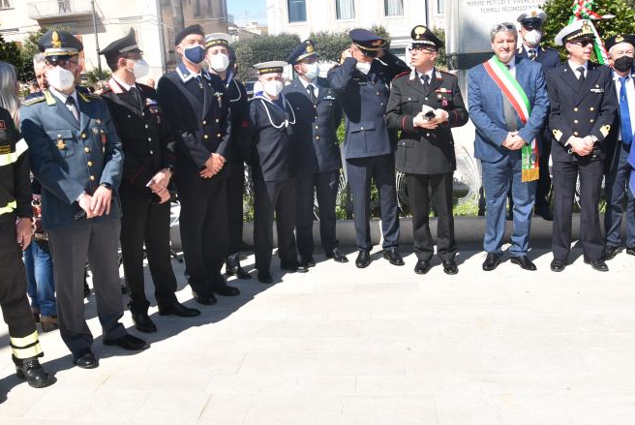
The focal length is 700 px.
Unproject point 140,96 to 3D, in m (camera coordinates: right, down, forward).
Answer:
(-1.24, -0.81, 4.86)

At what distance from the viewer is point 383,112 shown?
6328 mm

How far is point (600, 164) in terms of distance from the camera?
19.7ft

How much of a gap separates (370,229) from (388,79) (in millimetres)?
1455

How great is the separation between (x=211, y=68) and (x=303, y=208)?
1.65 metres

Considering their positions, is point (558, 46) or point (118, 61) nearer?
point (118, 61)

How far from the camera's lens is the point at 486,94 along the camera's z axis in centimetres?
612

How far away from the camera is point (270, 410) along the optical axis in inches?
144

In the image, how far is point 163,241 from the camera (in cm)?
523

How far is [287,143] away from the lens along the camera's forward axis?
608 cm

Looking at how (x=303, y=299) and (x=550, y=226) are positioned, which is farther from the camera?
(x=550, y=226)

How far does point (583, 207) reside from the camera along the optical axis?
243 inches

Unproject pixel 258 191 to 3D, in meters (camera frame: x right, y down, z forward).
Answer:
(-0.52, -0.19, 6.22)

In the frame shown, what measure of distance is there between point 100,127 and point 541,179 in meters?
4.50

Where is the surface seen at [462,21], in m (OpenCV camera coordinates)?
(2.09, -2.75, 10.13)

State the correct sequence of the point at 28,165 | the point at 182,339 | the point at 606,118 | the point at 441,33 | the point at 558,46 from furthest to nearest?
the point at 441,33, the point at 558,46, the point at 606,118, the point at 182,339, the point at 28,165

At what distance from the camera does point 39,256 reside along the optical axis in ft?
16.8

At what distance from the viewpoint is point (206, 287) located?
564 centimetres

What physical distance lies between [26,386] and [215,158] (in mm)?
2102

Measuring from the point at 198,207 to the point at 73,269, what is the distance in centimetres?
131

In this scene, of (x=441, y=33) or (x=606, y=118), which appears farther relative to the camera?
(x=441, y=33)

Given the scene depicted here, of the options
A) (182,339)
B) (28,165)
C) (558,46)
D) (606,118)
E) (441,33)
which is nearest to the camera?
(28,165)

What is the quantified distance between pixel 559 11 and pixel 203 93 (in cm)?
495
